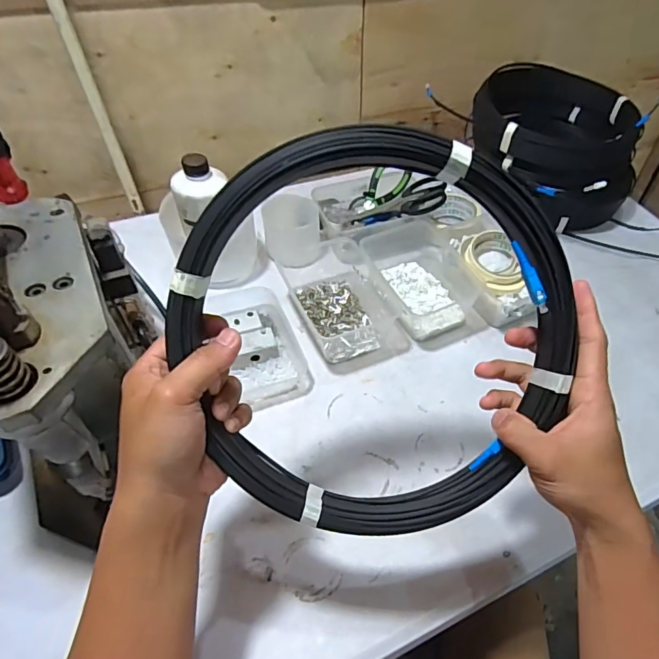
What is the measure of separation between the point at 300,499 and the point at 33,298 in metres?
0.261

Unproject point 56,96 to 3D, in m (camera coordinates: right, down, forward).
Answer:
(-0.389, -0.330, 0.798)

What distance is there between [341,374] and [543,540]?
0.313 metres

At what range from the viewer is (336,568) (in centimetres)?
44.4

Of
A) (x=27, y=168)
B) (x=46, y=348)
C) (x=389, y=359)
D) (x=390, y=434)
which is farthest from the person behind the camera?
(x=27, y=168)

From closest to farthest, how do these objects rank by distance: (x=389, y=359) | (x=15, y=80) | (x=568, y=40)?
1. (x=389, y=359)
2. (x=15, y=80)
3. (x=568, y=40)

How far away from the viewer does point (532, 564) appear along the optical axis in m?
0.430

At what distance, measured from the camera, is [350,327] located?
66.4cm

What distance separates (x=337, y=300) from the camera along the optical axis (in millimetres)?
694

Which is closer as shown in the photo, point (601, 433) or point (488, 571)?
point (601, 433)

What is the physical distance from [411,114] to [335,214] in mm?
383

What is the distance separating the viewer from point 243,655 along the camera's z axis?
39.5 cm

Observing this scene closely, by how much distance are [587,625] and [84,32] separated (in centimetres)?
93.2

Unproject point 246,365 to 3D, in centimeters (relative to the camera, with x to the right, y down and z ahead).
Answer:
(-10.1, 5.0, 62.1)

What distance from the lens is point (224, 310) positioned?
2.186 ft

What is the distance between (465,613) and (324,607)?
0.447ft

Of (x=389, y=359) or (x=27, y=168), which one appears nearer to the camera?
(x=389, y=359)

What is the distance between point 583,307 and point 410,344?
34.7 cm

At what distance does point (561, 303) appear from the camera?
0.306 m

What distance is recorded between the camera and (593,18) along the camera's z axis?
3.188ft

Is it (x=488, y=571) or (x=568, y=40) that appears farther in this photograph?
(x=568, y=40)

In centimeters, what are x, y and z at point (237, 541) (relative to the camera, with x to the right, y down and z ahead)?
(-9.1, 21.9, 47.0)

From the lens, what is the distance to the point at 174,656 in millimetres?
303
